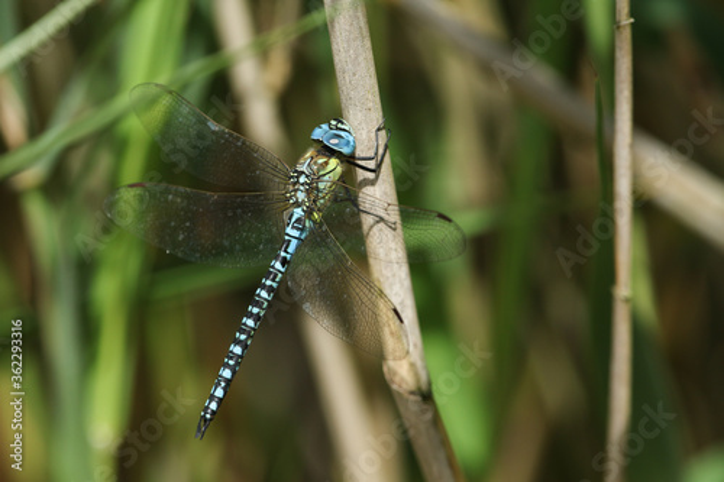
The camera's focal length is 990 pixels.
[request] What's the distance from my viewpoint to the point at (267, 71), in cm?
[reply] 19.9 centimeters
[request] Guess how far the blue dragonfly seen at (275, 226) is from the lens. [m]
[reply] 0.181 meters
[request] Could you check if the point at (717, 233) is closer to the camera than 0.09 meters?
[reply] no
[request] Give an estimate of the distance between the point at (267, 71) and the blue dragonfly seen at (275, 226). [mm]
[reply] 36 millimeters
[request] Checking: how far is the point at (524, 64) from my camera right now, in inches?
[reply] 7.2 inches
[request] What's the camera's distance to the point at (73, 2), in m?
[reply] 0.159 meters
